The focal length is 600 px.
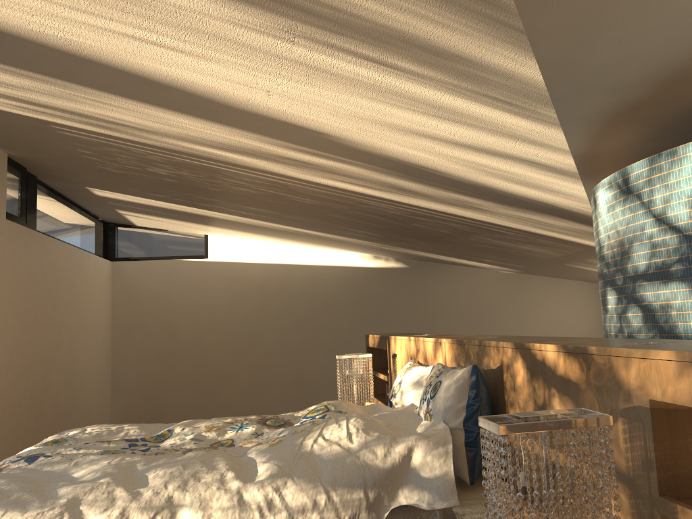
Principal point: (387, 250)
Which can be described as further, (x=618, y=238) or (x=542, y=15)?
(x=618, y=238)

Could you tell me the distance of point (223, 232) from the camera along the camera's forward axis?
713 cm

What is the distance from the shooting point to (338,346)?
24.6 ft

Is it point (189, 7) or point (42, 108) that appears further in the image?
point (42, 108)

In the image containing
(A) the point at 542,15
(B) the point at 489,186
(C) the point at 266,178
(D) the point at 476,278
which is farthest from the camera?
(D) the point at 476,278

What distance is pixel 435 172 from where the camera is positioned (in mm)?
3822

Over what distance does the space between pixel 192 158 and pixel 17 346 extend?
207cm

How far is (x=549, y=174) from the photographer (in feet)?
11.9

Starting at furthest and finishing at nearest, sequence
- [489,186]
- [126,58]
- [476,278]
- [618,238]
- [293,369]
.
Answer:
[476,278] > [293,369] > [489,186] > [618,238] > [126,58]

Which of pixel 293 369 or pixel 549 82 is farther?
pixel 293 369

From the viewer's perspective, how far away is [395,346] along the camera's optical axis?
427 centimetres

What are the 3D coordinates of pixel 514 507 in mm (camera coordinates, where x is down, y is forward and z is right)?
(487, 1134, 240)

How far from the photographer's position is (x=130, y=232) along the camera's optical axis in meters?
7.32

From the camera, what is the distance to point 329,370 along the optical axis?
7437 millimetres

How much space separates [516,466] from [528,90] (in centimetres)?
177

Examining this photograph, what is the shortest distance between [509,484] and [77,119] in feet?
11.0

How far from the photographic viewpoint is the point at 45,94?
3140mm

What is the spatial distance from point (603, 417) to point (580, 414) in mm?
93

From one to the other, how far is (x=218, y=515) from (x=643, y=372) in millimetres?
1314

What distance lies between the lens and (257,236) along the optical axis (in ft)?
23.5

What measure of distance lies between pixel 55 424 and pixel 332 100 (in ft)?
13.9

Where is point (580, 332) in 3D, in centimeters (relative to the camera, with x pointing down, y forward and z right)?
(110, 809, 261)

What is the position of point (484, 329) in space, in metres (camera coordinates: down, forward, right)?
(1.04, 7.85, 1.27)
